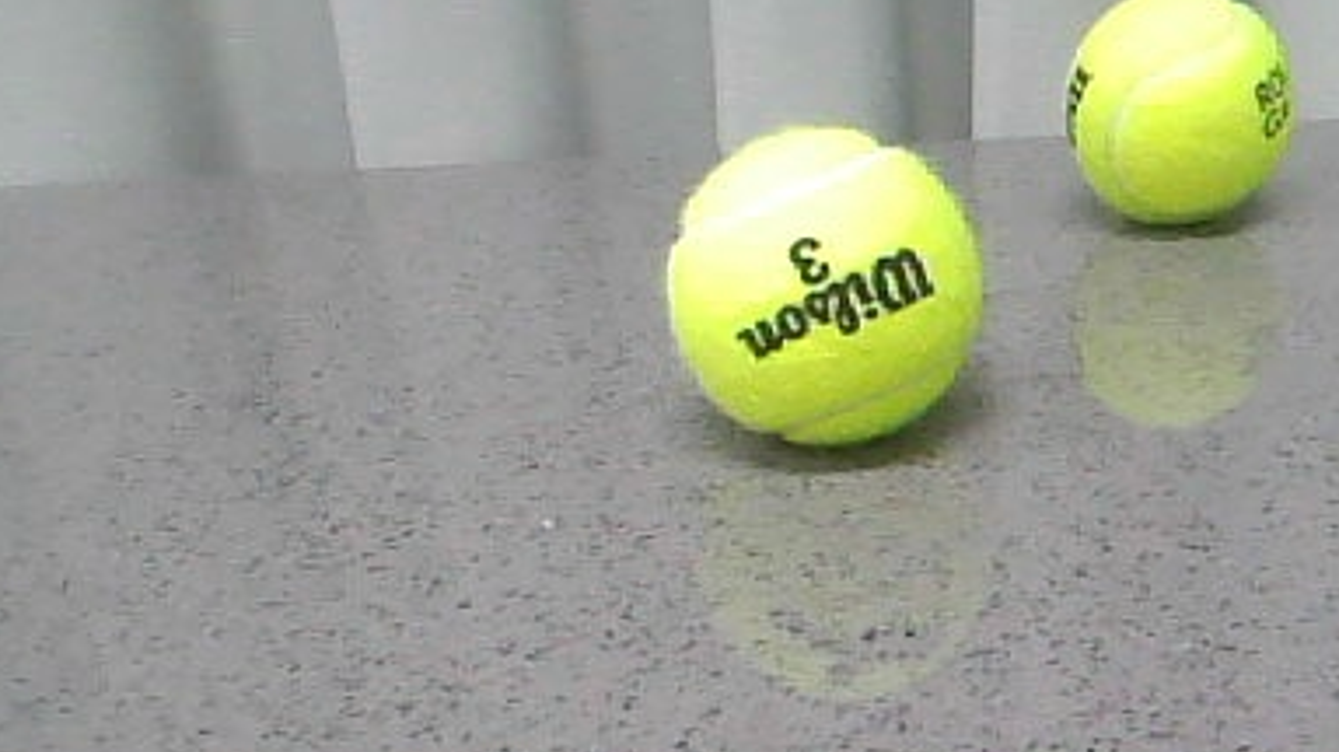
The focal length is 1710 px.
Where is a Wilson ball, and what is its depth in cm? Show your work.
Location: (826, 281)
Edges: (669, 286), (984, 286)
Size in pixels = 984 − 669 = 315 px
Real size ≈ 6.5 cm
Distance from the camera = focal length × real size / size in pixels = 1710 × 6.5 / 315 = 35.3 cm
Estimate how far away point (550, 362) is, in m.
0.435
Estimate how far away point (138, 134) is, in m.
0.625
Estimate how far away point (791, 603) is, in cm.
31.1
